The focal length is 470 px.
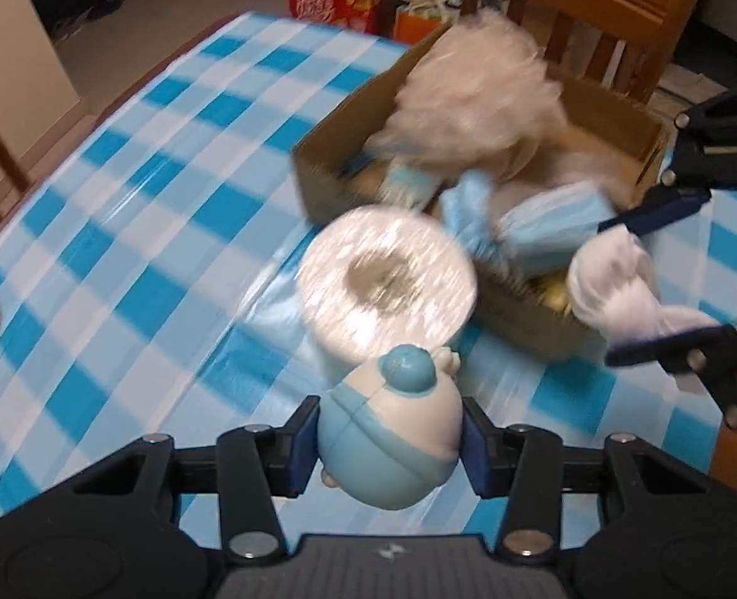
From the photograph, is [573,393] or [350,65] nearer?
[573,393]

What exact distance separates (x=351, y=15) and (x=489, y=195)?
61.99 inches

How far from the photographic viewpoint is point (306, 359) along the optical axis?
0.339 metres

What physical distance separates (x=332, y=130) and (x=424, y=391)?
283 millimetres

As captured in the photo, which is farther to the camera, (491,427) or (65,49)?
(65,49)

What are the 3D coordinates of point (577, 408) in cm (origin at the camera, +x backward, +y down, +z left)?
(-30.7, 7.9, -14.9)

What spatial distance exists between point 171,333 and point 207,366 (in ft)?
0.150

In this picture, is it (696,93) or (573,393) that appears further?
(696,93)

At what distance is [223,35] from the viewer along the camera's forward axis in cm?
57.0

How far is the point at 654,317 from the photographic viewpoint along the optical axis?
0.529 ft

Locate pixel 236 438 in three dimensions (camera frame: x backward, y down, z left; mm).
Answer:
(-101, 32, 31)

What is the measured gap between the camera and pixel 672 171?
15.4 cm

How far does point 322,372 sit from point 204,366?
0.092 metres

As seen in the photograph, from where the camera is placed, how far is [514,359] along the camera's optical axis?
0.329m

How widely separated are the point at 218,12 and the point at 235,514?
2.624 m

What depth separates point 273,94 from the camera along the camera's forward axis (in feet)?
1.600

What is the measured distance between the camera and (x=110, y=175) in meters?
0.448

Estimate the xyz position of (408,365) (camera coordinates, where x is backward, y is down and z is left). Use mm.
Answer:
(-125, 18, -11)

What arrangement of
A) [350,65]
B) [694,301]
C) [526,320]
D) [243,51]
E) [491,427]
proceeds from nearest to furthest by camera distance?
[491,427] < [526,320] < [694,301] < [350,65] < [243,51]

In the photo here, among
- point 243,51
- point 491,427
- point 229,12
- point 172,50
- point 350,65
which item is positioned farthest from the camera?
point 229,12

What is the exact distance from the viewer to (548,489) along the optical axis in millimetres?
71

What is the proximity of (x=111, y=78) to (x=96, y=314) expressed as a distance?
2.082 meters

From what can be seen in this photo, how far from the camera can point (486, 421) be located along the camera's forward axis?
0.123 metres
